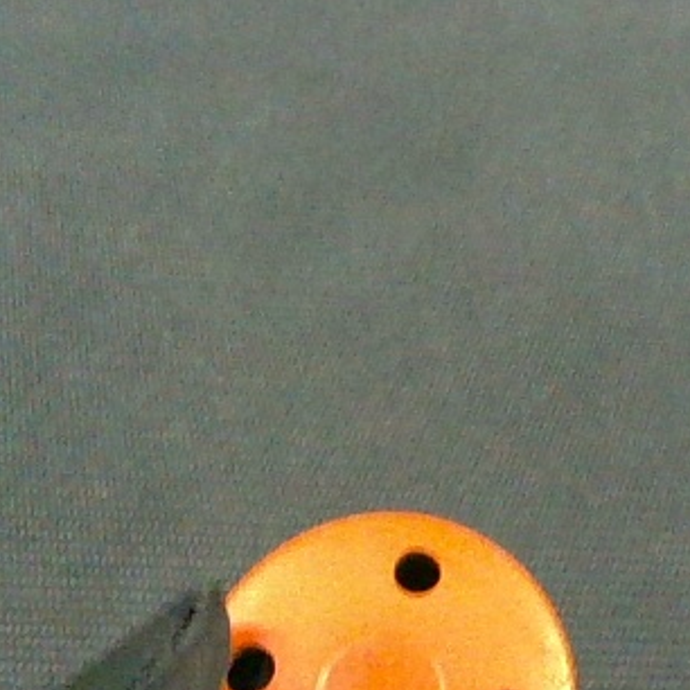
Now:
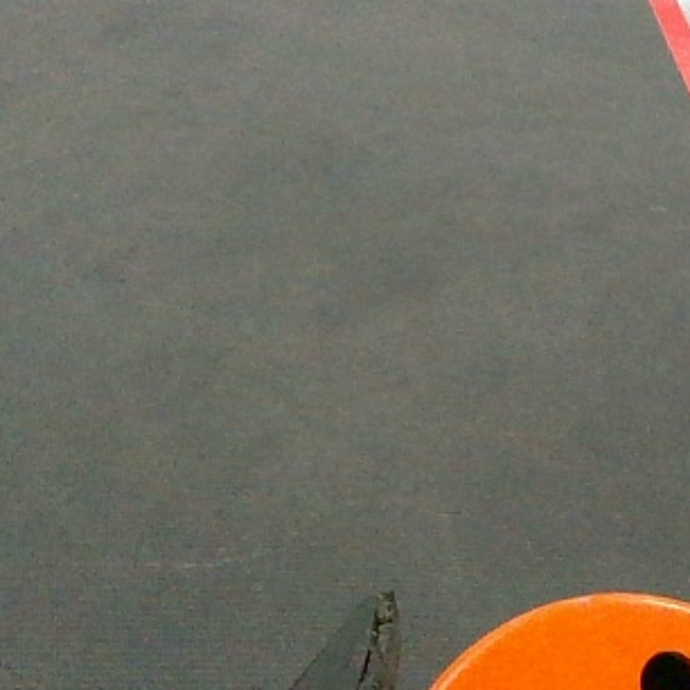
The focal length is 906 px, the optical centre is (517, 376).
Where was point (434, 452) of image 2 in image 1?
hidden
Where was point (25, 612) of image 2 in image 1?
out of view
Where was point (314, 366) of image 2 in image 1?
[247, 337]
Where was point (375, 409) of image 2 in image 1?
[357, 442]
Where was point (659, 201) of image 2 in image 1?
out of view
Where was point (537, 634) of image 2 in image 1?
moved
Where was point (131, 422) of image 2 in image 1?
out of view
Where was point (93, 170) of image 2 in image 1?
out of view
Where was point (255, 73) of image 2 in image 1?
out of view
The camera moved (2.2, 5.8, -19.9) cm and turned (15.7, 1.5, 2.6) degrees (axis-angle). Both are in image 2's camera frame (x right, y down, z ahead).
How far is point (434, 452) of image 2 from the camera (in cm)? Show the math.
Same point in image 1: hidden, so can't triangulate
Estimated depth ~ 37.6 cm
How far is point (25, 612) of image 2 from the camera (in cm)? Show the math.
Same point in image 1: out of view, so can't triangulate
Estimated depth ~ 30.2 cm
